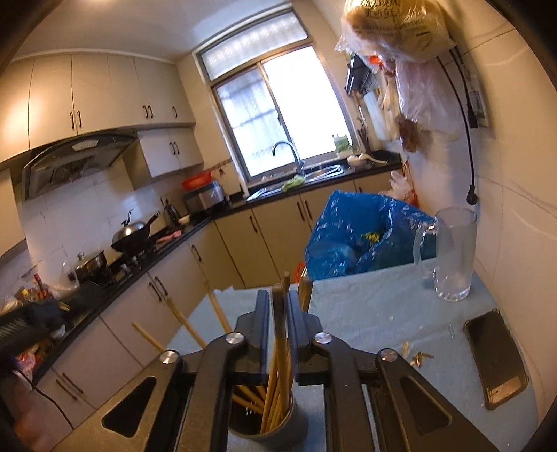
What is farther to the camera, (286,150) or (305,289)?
(286,150)

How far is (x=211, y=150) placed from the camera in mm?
1968

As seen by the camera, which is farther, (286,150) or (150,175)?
(286,150)

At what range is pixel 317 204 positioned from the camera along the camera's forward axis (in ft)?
4.490

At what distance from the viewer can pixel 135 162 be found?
4.538ft

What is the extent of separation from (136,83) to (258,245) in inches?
69.38

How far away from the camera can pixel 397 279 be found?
1.287 ft

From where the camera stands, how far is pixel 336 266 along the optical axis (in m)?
0.668

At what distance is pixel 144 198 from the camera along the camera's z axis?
1626 millimetres

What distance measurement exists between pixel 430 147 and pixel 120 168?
2078 mm

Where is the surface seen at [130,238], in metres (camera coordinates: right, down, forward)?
(-0.903, -0.010, 1.122)

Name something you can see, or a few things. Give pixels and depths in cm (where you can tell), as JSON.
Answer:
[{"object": "chopstick", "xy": [278, 334]}, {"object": "clear glass pitcher", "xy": [453, 254]}, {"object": "crinkled blue plastic bag", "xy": [352, 237], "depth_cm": 69.8}, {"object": "dark phone", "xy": [496, 357]}]

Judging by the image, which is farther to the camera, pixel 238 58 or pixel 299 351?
pixel 238 58

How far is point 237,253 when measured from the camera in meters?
1.747

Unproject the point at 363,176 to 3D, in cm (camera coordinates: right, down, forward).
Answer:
(54.7, -39.7, 120.0)

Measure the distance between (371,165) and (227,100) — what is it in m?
1.606

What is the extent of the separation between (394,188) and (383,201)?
41.9 cm

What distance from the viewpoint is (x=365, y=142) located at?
4.874ft
